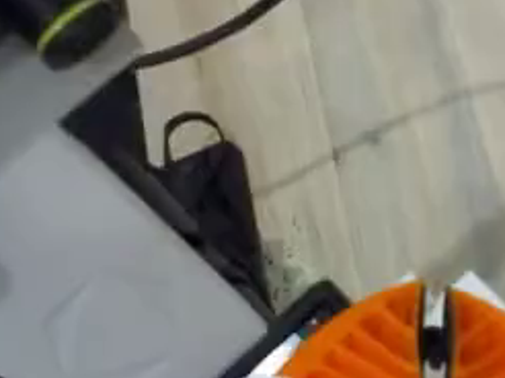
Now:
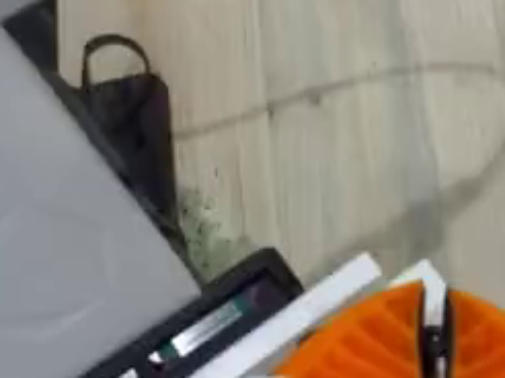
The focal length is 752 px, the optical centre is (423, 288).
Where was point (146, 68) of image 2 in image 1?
[221, 138]
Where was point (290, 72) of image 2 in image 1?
[349, 119]
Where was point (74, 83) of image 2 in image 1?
[157, 162]
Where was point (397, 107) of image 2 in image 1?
[451, 134]
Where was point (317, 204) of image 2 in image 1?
[388, 237]
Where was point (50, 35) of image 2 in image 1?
[138, 122]
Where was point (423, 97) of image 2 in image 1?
[476, 120]
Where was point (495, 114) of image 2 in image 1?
out of view
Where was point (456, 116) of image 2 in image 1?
out of view
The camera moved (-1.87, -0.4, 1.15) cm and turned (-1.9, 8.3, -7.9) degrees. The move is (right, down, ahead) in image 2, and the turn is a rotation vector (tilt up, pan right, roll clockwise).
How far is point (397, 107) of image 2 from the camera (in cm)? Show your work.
In image 1: (451, 134)
Lens distortion: small
Without the rotation = (451, 134) rotated by (1.9, -8.3, 7.9) degrees = (365, 105)
Disparity in x = 365 − 397 = -32 px
Pixels from centre = 365 − 423 = -58 px
Depth = (focal length × move right − pixels from centre × move ahead) / disparity = (752 × (-1.87) − (-58) × 1.15) / (-32) = (-1406.24 − (-66.7)) / (-32) = -1339.54 / (-32) = 41.9 cm
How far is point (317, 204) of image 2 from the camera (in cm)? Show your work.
In image 1: (388, 237)
Lens distortion: small
Without the rotation = (388, 237) rotated by (1.9, -8.3, 7.9) degrees = (287, 199)
Disparity in x = 287 − 317 = -30 px
Pixels from centre = 287 − 423 = -136 px
Depth = (focal length × move right − pixels from centre × move ahead) / disparity = (752 × (-1.87) − (-136) × 1.15) / (-30) = (-1406.24 − (-156.4)) / (-30) = -1249.84 / (-30) = 41.7 cm
